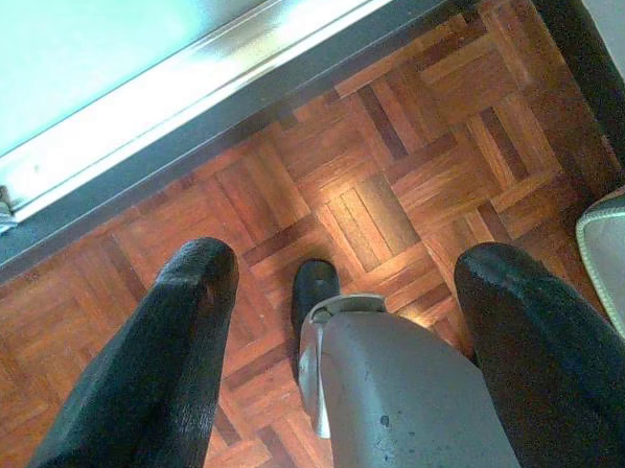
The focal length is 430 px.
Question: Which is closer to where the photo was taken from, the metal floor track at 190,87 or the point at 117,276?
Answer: Looks like the metal floor track at 190,87.

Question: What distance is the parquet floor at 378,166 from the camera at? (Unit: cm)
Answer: Its depth is about 67.0 cm.

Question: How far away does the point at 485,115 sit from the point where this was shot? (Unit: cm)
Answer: About 67.7 cm from the camera.

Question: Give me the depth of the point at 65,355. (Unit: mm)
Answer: 662 mm from the camera.

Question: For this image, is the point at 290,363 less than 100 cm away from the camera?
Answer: yes

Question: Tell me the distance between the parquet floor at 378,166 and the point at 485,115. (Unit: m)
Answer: Roughly 0.191 m in a straight line.

